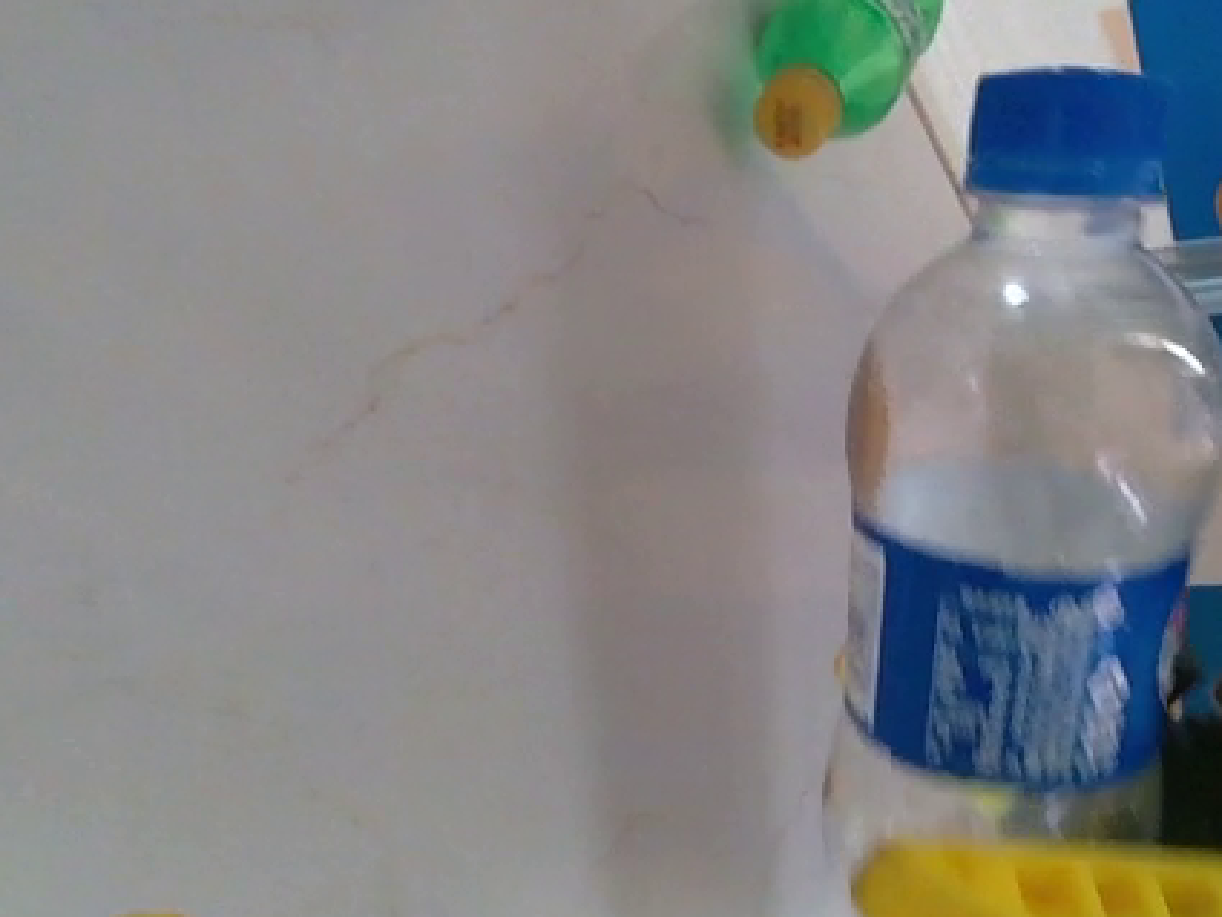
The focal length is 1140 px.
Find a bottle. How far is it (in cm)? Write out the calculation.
Location: (1045, 392)
Opposite edges: (1015, 836), (1061, 70)
Size in pixels = √((1061 − 1015)² + (836 − 70)²) = 767 px
Physical size ≈ 12.4 cm
Distance from the camera = focal length × physical size / size in pixels = 1140 × 12.4 / 767 = 18.4 cm
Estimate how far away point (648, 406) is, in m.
0.385
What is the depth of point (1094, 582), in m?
0.178
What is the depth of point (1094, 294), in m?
0.174
